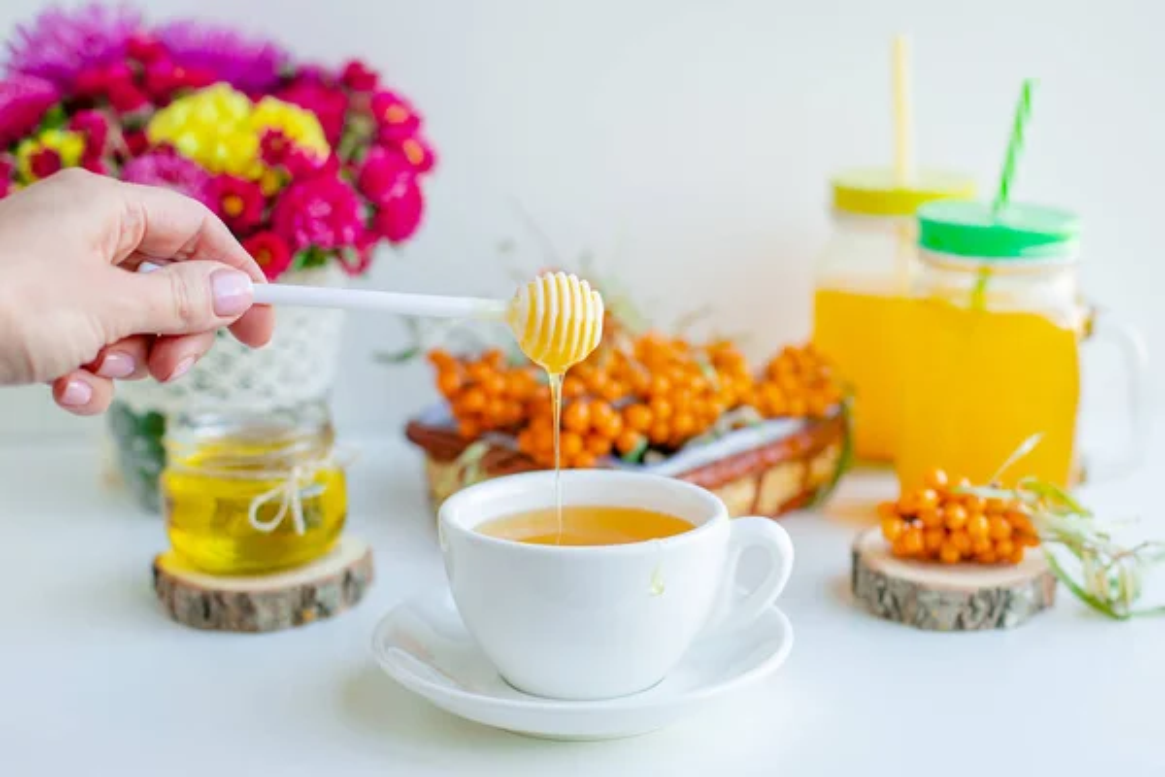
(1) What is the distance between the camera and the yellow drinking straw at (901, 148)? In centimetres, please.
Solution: 114.9
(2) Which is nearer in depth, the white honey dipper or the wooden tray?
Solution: white honey dipper
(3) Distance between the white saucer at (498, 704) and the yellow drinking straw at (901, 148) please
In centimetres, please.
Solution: 42.1
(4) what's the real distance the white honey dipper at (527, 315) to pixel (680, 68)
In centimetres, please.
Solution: 37.8
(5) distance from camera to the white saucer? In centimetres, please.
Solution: 84.0
